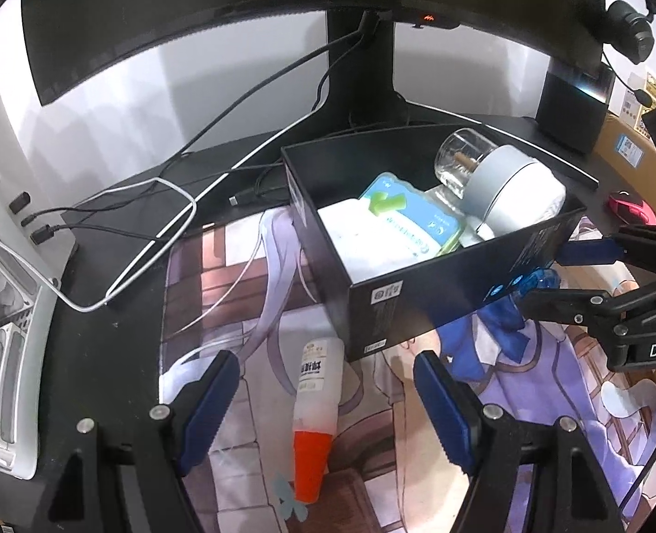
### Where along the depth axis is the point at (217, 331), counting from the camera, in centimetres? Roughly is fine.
17 centimetres

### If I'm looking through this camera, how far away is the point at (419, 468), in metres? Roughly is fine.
0.11 metres

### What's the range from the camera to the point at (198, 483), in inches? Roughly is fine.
4 inches

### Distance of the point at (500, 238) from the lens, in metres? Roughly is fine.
0.11 metres

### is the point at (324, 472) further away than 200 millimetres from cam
no

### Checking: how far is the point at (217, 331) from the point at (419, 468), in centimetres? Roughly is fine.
15 centimetres

